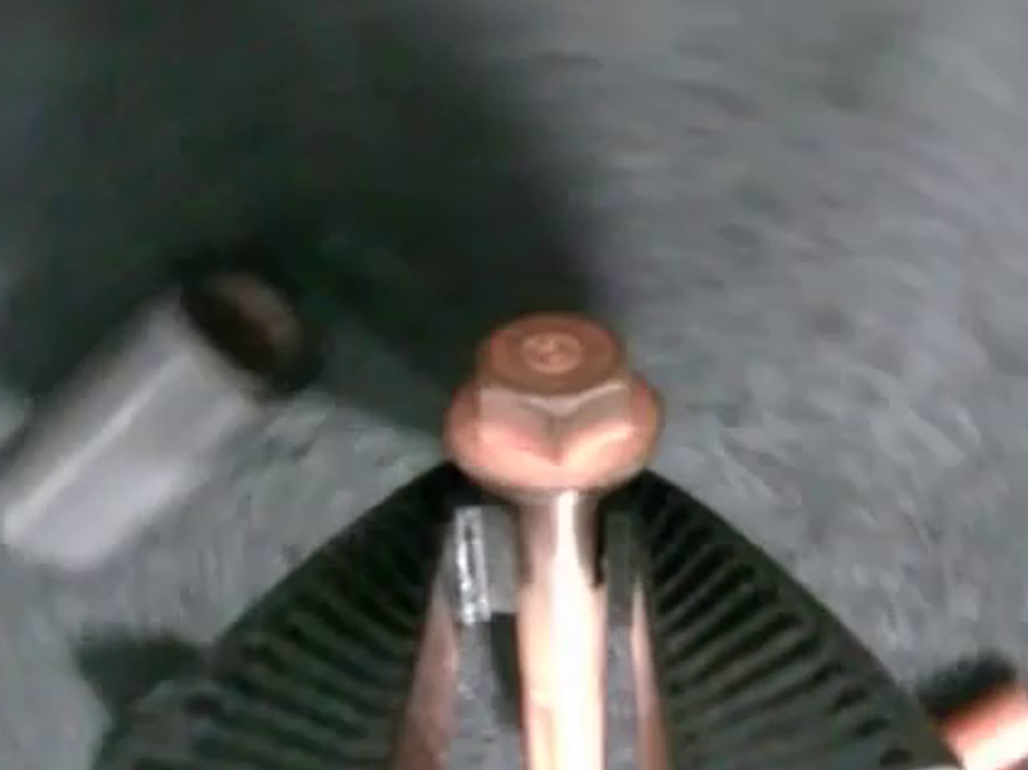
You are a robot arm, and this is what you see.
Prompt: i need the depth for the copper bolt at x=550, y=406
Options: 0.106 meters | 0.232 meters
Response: 0.106 meters

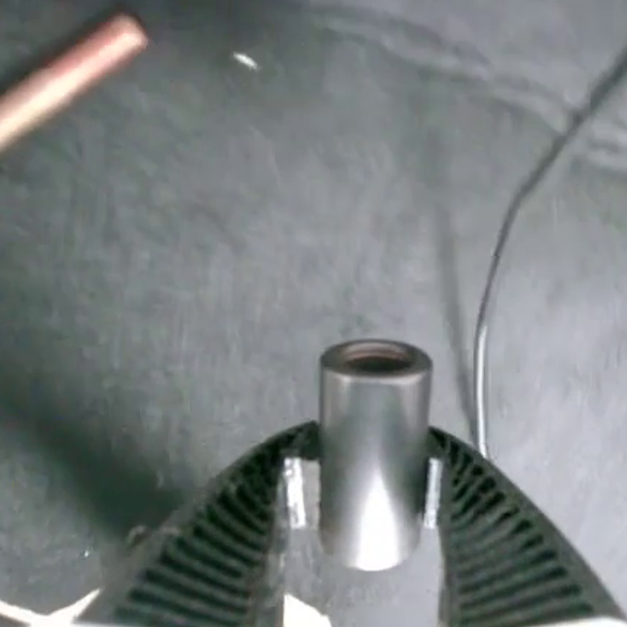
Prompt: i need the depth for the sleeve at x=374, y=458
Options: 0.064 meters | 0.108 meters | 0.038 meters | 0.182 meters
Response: 0.108 meters

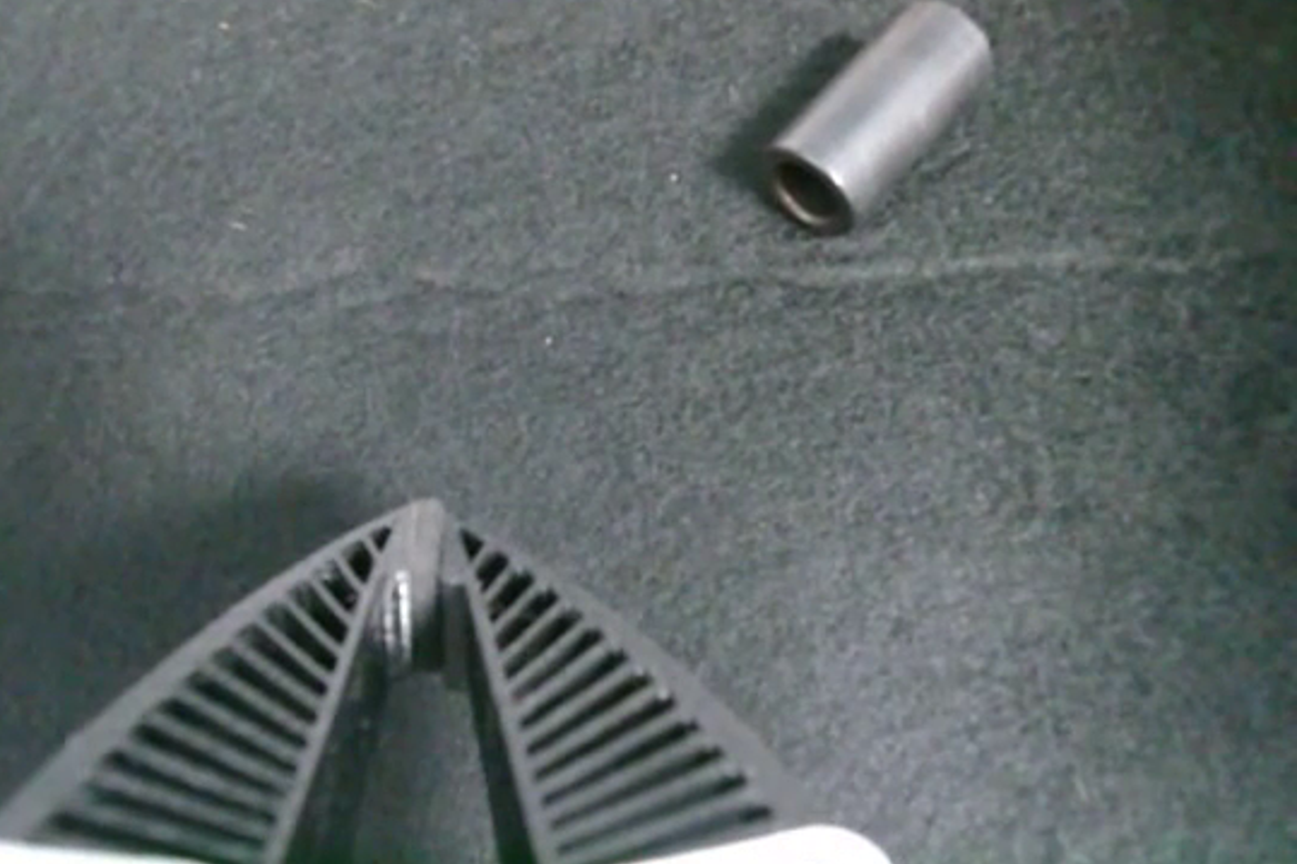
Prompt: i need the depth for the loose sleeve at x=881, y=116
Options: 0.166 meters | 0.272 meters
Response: 0.166 meters

